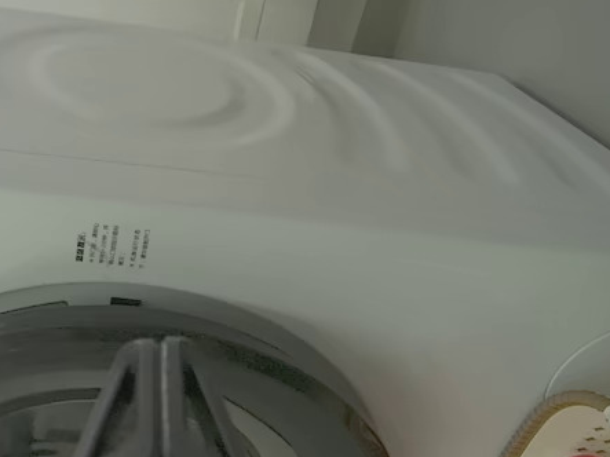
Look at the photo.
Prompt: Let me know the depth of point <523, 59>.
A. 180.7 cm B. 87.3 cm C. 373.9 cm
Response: B

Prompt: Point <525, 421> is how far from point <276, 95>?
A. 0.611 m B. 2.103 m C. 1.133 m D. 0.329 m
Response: D

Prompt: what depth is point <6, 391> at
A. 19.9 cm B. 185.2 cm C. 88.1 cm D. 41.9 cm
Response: D

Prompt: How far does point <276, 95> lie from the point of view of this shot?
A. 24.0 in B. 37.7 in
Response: A

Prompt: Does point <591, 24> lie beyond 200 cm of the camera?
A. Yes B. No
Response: B

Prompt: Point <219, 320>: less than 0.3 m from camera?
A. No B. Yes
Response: A

